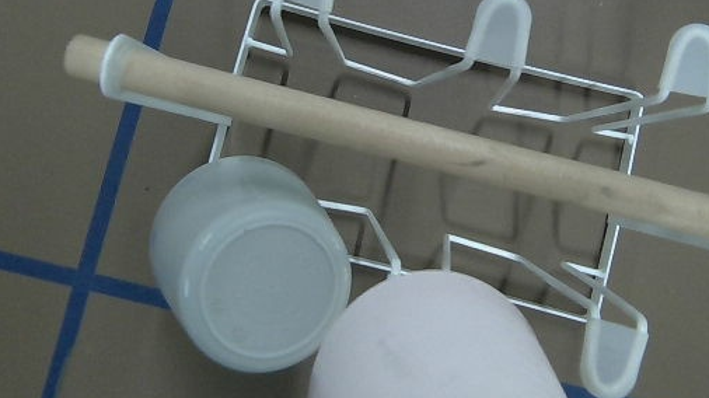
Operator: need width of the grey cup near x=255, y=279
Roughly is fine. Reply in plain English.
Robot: Side to side, the width of the grey cup near x=255, y=279 is about 2 inches.
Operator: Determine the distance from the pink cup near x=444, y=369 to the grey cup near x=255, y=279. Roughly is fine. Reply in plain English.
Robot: The segment joining the pink cup near x=444, y=369 and the grey cup near x=255, y=279 has a length of 4 inches.
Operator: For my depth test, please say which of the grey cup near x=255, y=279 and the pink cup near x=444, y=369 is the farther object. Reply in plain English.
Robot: In this photo, of the grey cup near x=255, y=279 and the pink cup near x=444, y=369, the more distant one is the grey cup.
